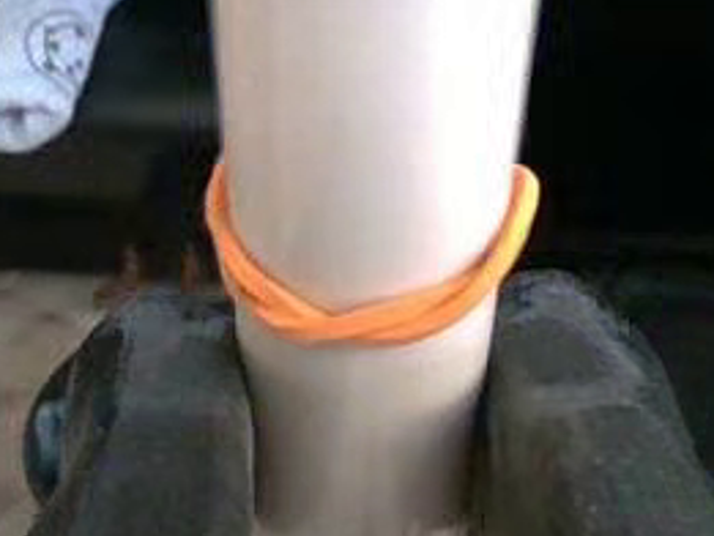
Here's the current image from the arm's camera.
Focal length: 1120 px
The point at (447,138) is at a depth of 6.9 centimetres.
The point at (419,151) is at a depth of 6.8 centimetres.
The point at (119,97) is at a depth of 78.0 centimetres.
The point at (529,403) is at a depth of 7.9 centimetres.
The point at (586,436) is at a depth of 7.4 centimetres.
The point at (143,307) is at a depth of 9.3 centimetres.
